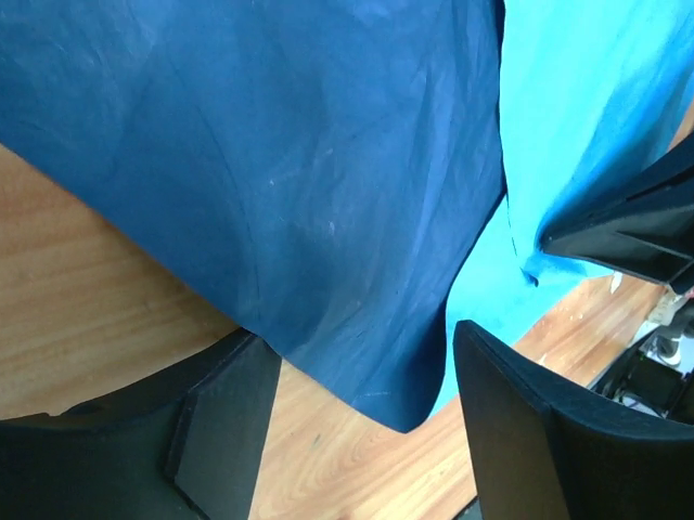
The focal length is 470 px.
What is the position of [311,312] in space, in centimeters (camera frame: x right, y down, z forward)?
(-1.2, 1.8, 16.1)

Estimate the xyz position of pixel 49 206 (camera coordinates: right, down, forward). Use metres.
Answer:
(-0.061, -0.011, 0.097)

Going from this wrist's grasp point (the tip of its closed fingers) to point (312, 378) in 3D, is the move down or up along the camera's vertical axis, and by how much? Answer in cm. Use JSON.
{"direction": "down", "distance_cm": 2.5}

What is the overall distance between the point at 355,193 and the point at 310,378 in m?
0.07

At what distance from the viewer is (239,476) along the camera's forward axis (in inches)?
4.49

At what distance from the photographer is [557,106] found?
214mm

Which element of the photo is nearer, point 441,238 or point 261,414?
point 261,414

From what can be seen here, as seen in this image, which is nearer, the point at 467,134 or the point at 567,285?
the point at 467,134

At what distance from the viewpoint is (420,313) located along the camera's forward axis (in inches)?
8.30

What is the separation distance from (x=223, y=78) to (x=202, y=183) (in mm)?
25

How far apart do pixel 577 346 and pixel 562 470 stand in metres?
0.40

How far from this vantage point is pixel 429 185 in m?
0.18

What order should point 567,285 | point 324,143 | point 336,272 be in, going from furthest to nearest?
point 567,285
point 336,272
point 324,143

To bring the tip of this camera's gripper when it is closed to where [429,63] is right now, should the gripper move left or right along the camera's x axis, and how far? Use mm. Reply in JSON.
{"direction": "right", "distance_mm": 23}

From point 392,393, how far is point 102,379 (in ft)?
0.44

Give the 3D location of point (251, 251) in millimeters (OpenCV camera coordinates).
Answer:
(-27, -2, 135)

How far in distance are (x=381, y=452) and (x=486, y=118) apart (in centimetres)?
16.9

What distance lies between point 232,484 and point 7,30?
0.10 metres

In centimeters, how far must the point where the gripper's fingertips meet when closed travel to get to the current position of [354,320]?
2.9

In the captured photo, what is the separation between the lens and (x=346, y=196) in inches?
5.98

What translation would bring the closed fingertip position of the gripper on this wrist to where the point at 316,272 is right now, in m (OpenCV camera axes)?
(-0.015, -0.016, 0.007)

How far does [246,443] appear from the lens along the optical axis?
0.12m

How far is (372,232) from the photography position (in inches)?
6.56

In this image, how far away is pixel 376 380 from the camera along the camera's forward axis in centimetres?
20.8

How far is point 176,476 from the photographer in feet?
0.25

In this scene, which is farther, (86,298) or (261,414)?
(261,414)

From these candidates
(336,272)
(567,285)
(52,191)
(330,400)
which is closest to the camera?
(52,191)
